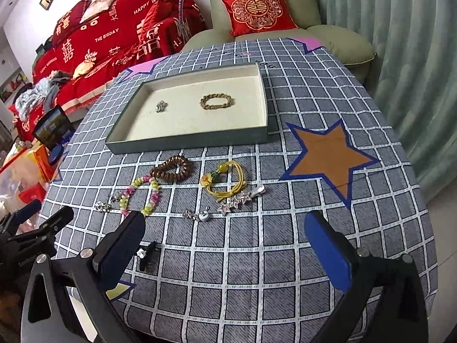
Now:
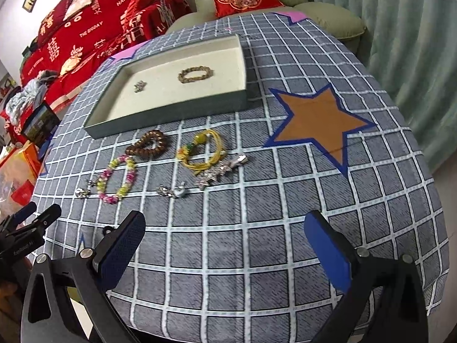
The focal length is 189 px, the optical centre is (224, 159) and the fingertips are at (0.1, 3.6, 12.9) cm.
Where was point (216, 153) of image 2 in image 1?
[238, 183]
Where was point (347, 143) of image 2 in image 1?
[352, 179]
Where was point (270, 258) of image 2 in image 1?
[281, 276]
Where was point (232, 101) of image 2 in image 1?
[253, 135]
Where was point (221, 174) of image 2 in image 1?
[242, 203]
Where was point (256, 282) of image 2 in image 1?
[268, 296]
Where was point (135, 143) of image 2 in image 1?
[159, 165]
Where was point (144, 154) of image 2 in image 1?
[168, 178]
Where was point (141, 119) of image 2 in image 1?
[165, 142]
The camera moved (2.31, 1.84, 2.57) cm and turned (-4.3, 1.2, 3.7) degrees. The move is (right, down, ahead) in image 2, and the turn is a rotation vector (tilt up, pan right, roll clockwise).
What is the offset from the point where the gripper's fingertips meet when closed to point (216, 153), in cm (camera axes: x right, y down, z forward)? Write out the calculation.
Same point in image 1: (238, 183)
Lens distortion: small
Without the rotation = (238, 183) rotated by (4.3, -1.2, -3.7) degrees = (235, 168)
Disparity in x = 235 - 216 = 19 px
Pixels from centre = 235 - 224 = 11 px
Depth = (focal length * move right - pixels from centre * move ahead) / disparity = (189 * 2.31 - 11 * 2.57) / 19 = (436.59 - 28.27) / 19 = 408.32 / 19 = 21.5 cm
Right of the camera = (x - centre x) * depth / focal length = (216 - 224) * 21.5 / 189 = -0.9 cm
Down from the camera = (y - centre y) * depth / focal length = (153 - 159) * 21.5 / 189 = -0.7 cm
From the fingertips = (right, down, depth) - fingertips = (-0.9, -0.7, 21.5) - (0.1, 3.6, 12.9) = (-1.0, -4.3, 8.6) cm
Is that point where the fingertips would close? no
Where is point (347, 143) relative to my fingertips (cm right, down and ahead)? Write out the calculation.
Same point in image 1: (352, 179)
Lens distortion: too large to triangulate
Depth: about 19.0 cm
Right of the camera: about 14.7 cm
Down from the camera: about -1.9 cm
From the fingertips = (right, down, depth) - fingertips = (14.7, -1.9, 19.0) - (0.1, 3.6, 12.9) = (14.6, -5.5, 6.1) cm
Is that point where the fingertips would close? no
